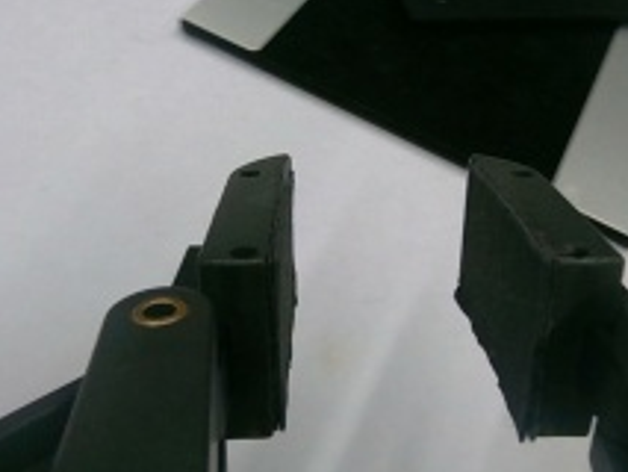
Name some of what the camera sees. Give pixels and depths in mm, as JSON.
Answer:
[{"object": "plate", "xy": [452, 48], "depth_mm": 220}]

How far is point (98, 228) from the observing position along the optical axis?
0.170 meters

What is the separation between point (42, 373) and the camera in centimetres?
14.7

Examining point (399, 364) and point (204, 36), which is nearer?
point (399, 364)

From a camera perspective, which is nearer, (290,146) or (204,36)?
(290,146)

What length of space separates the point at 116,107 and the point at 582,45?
16.5 centimetres

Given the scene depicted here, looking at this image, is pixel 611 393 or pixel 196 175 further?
pixel 196 175

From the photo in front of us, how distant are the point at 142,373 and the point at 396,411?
0.316 feet

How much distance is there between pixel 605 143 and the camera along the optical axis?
0.209m

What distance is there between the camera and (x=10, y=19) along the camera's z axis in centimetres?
21.0

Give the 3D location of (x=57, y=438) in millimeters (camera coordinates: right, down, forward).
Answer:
(-27, 22, 69)

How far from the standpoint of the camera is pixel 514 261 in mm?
90

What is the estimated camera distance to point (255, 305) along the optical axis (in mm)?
81

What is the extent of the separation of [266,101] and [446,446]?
116 millimetres

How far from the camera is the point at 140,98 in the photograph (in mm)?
197

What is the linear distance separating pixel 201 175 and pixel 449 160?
7.5 centimetres

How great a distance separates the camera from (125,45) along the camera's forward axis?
0.209 metres

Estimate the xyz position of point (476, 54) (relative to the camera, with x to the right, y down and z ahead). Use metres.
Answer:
(0.057, -0.063, 0.220)
